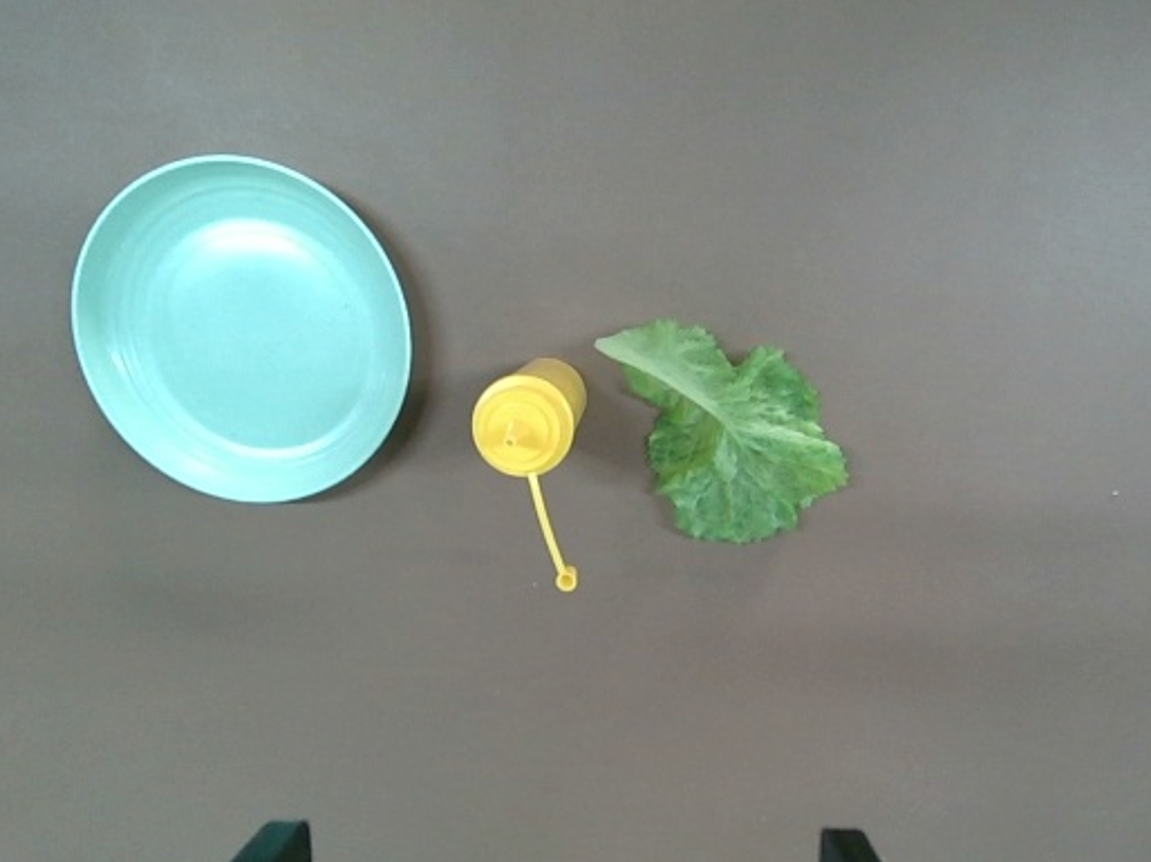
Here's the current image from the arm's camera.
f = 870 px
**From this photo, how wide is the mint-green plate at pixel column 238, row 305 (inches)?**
7.8 in

